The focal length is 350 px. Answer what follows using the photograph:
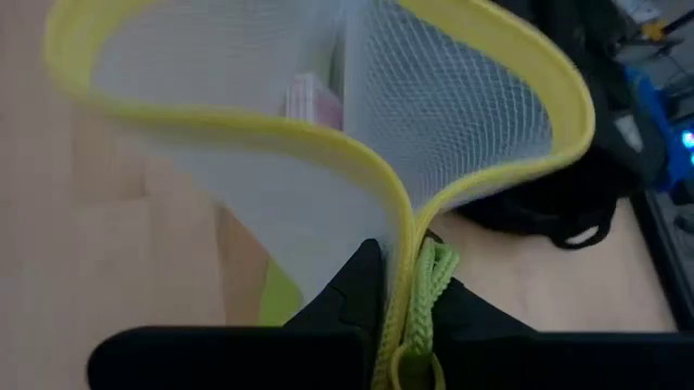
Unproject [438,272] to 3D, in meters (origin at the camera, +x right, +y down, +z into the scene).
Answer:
(0.020, 0.016, 0.077)

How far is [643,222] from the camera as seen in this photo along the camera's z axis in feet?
1.397

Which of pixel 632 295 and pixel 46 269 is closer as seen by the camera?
pixel 46 269

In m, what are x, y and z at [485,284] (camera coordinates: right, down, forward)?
(0.128, 0.081, 0.327)

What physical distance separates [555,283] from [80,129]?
436mm

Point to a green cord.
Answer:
(435, 270)

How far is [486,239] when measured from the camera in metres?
0.342

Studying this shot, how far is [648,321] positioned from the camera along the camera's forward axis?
0.388 m

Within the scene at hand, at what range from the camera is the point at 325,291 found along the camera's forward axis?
0.072 m

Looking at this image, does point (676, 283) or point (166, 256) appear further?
point (676, 283)

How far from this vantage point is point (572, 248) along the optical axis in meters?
0.373

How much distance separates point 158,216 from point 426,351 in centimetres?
23.7

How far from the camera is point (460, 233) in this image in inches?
13.12

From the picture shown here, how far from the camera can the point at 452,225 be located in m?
0.333

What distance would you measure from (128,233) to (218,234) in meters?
0.058

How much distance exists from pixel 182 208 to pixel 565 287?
1.210ft

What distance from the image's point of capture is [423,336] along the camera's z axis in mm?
63

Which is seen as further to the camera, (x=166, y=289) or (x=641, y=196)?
(x=641, y=196)
